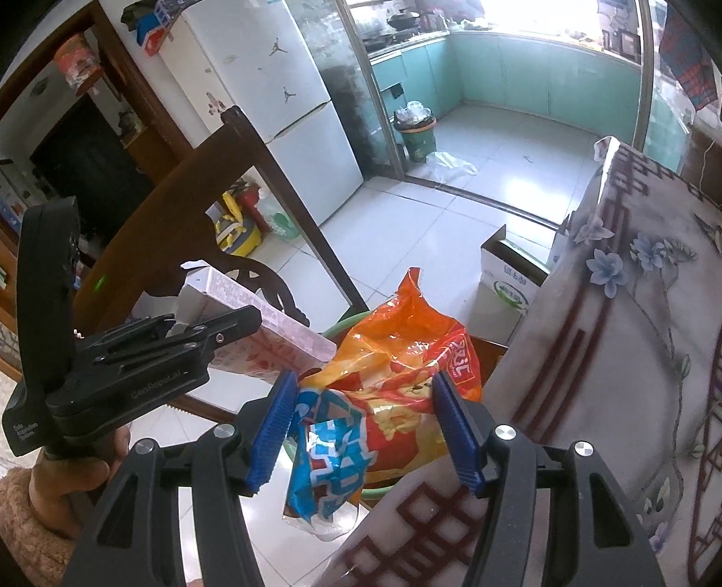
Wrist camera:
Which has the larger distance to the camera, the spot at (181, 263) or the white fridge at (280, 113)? the white fridge at (280, 113)
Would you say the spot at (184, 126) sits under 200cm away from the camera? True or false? true
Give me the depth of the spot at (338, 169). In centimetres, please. ~153.2cm
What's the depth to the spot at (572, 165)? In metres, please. ~1.317m
